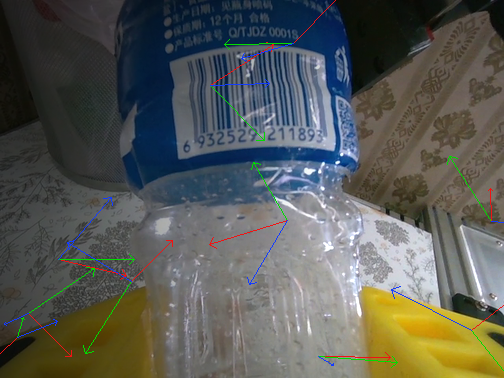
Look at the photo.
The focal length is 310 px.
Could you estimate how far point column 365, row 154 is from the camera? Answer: Approximately 23.5 in.
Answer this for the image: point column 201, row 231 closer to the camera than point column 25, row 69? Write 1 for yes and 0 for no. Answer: 1
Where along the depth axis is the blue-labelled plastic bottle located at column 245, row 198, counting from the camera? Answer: Approximately 2.8 in.
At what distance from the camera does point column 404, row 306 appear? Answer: Approximately 3.0 in.
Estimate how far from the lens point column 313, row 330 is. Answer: Approximately 2.7 in.
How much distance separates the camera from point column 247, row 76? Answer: Approximately 2.7 in.
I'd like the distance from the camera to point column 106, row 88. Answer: Approximately 13.1 in.
